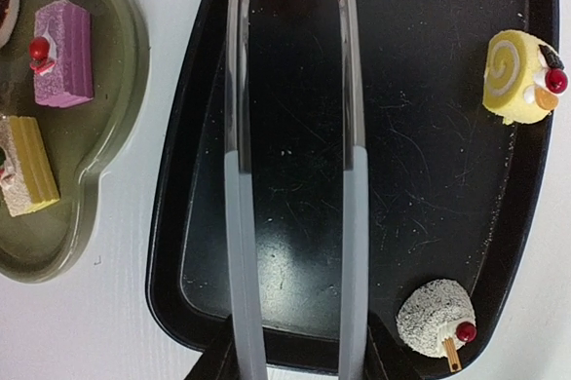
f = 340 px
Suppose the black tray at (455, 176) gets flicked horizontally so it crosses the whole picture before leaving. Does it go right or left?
left
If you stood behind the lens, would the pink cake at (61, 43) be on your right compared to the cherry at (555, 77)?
no
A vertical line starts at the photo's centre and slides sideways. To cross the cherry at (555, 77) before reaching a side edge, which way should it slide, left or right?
right
